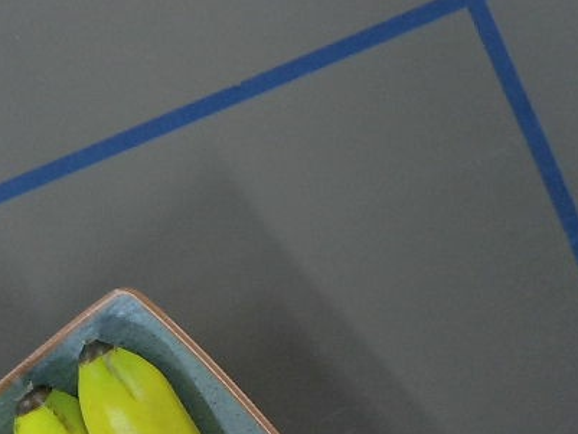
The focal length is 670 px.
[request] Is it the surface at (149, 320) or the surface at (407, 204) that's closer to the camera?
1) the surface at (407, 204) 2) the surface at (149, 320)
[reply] 2)
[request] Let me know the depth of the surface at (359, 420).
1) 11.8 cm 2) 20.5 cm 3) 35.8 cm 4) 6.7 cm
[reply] 3)
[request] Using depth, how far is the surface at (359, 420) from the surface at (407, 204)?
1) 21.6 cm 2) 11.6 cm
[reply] 2)
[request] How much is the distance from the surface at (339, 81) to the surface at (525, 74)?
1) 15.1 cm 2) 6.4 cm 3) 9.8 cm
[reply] 3)
